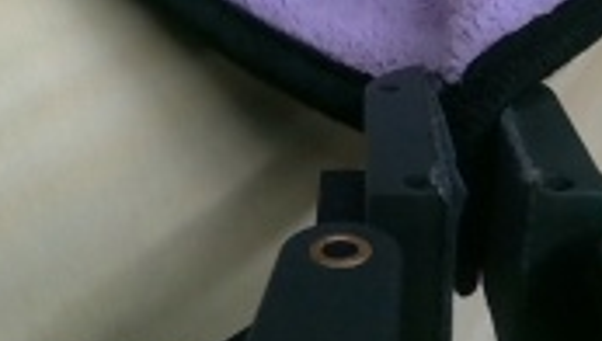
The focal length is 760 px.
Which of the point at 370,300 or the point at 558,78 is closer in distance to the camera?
the point at 370,300

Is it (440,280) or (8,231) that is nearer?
(440,280)

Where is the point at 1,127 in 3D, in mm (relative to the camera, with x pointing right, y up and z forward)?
(-54, 8, 145)

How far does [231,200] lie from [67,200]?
2.9cm

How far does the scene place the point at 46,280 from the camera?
0.448 feet

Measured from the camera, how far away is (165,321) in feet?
0.450

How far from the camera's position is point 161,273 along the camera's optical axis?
14.0 centimetres

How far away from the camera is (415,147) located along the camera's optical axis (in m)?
0.086

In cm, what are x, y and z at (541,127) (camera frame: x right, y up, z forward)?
(2.9, 0.5, 8.9)

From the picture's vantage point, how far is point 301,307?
0.215ft

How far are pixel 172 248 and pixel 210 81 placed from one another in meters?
0.035

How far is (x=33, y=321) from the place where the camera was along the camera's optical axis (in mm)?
133

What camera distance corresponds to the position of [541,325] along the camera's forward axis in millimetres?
78

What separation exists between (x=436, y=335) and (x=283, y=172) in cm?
7.6

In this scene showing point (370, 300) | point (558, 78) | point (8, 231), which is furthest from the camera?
point (558, 78)

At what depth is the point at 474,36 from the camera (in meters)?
0.156

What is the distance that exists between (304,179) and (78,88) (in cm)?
4.7

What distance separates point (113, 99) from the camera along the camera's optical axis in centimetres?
15.2

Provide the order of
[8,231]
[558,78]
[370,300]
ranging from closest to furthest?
[370,300], [8,231], [558,78]

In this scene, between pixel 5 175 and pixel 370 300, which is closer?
pixel 370 300

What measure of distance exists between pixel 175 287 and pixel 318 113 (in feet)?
0.147

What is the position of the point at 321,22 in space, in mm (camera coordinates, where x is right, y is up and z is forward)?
(5, 32, 160)

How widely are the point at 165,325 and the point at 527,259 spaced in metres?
0.077
